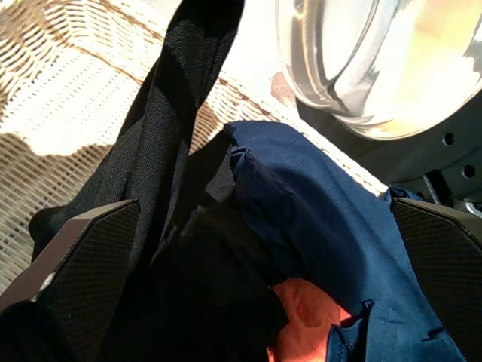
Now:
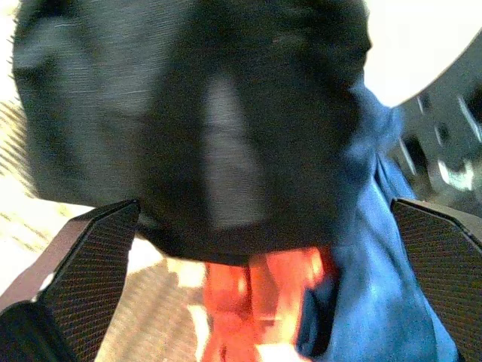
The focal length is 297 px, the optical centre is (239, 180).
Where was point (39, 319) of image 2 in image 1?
on the gripper
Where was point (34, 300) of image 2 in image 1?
on the gripper
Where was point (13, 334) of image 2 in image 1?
on the gripper
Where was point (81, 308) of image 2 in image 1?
on the gripper
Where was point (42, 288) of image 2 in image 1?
on the gripper
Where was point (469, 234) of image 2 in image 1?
on the gripper
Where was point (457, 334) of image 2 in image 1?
on the gripper
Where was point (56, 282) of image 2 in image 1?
on the gripper
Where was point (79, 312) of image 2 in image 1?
on the gripper
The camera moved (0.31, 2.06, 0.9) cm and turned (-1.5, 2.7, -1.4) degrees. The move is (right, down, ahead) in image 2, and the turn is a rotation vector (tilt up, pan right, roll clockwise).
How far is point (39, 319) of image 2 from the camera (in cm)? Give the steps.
In image 1: it moves with the camera, so can't triangulate
Depth by eye ≈ 5.5 cm
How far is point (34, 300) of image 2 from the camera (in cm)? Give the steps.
In image 1: it moves with the camera, so can't triangulate
Depth by eye ≈ 5.4 cm
